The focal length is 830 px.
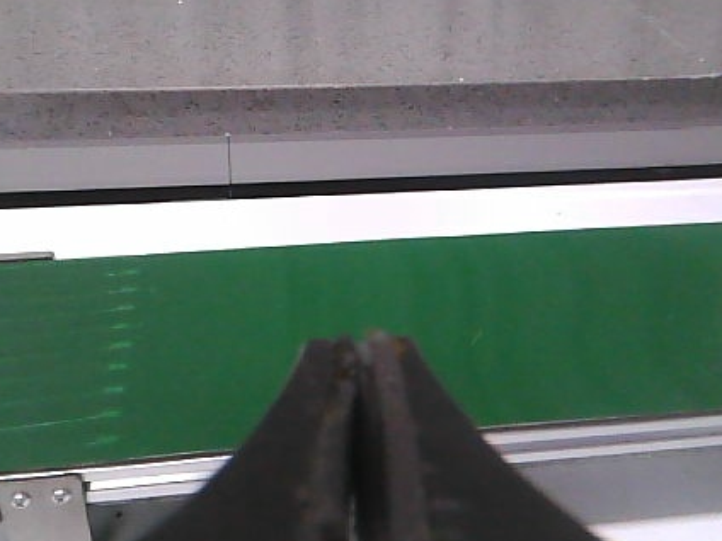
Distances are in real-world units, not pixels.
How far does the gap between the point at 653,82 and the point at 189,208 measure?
370 millimetres

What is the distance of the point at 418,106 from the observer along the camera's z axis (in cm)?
62.4

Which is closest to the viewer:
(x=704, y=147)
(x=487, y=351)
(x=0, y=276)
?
(x=487, y=351)

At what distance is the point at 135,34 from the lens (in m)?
0.666

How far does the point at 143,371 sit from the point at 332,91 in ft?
0.941

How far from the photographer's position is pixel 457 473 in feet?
0.269

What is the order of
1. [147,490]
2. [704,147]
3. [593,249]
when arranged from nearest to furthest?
[147,490] → [593,249] → [704,147]

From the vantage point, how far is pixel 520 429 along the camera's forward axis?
376 millimetres

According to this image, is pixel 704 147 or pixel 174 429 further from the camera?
pixel 704 147

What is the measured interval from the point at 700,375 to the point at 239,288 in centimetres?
23.4

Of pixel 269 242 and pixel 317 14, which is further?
pixel 317 14

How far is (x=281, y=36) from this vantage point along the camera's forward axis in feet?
2.219

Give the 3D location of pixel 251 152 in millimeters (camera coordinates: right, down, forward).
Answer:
(-84, -91, 633)

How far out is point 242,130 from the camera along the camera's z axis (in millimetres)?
616

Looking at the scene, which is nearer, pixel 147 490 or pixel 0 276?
pixel 147 490

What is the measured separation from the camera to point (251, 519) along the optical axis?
74mm

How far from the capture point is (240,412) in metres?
0.377

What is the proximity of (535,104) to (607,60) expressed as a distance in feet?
0.261

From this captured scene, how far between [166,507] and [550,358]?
0.636ft

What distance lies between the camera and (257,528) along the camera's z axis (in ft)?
0.236

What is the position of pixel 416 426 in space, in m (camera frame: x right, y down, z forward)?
(0.006, 0.017, 0.092)

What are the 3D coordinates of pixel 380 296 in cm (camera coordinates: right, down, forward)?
(1.0, 1.4, 44.7)

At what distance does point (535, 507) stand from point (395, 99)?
56.0 centimetres
